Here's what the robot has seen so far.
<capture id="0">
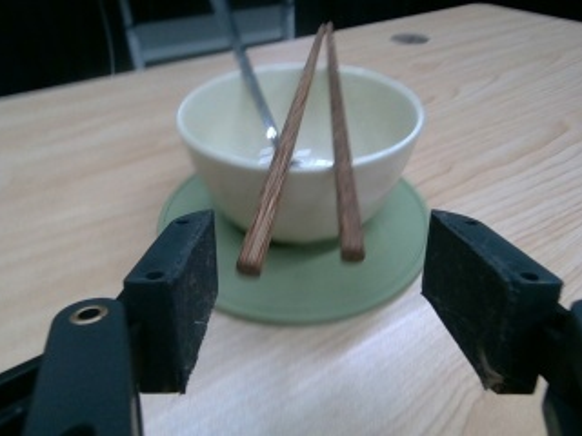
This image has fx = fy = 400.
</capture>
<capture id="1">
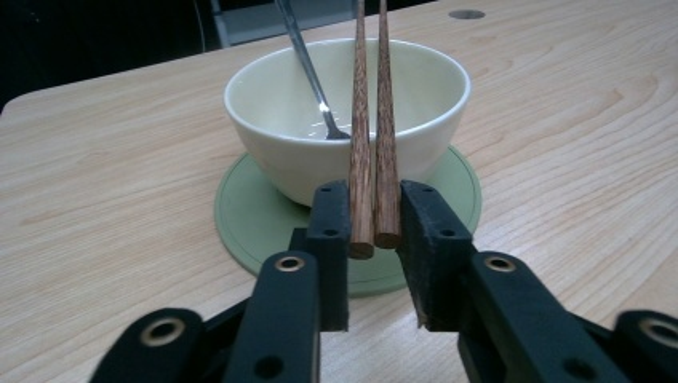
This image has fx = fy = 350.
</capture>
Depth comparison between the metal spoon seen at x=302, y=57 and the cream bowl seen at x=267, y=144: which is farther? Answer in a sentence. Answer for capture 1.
The metal spoon sits farther back.
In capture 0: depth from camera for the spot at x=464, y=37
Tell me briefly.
About 53.5 cm from the camera.
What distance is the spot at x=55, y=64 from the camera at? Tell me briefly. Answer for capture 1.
Depth: 119.2 cm.
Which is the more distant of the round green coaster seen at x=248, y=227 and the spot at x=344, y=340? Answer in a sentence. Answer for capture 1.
The round green coaster seen at x=248, y=227, it's more distant.
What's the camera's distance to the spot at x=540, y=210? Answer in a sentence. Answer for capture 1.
I'd say 19.4 cm.
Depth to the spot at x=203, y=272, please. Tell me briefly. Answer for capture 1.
17.6 cm or so.
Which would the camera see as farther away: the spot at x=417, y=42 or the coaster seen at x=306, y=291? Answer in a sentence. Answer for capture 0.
The spot at x=417, y=42 is more distant.
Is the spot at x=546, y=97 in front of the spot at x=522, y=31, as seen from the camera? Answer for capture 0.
Yes.
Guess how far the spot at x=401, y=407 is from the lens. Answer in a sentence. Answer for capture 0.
That's 15.3 cm.
